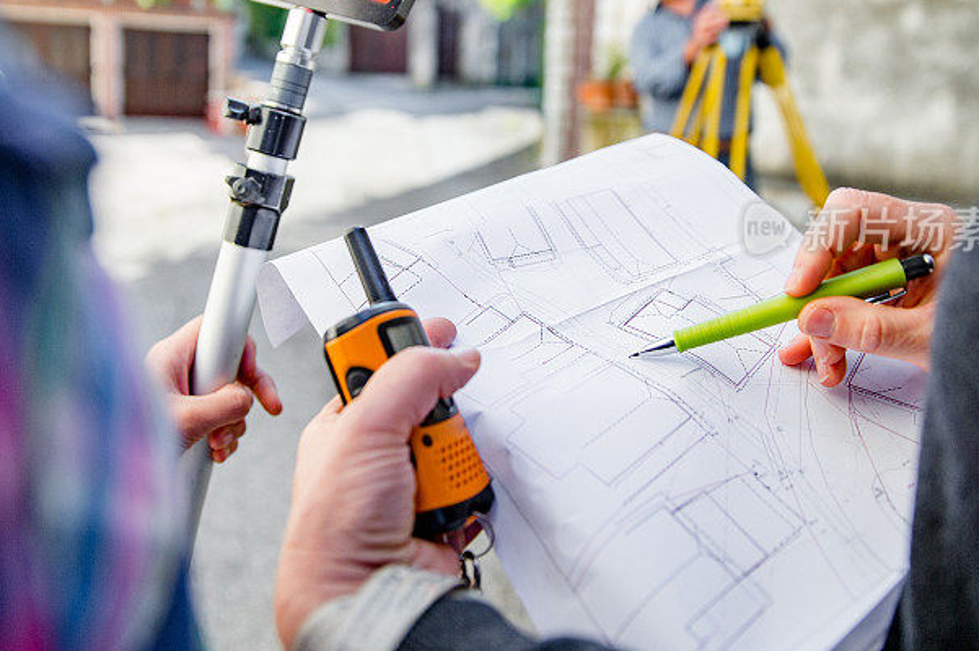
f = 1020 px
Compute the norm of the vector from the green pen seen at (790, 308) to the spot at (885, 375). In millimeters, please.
about 69 millimeters
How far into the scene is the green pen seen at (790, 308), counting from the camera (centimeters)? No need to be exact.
about 50 centimeters
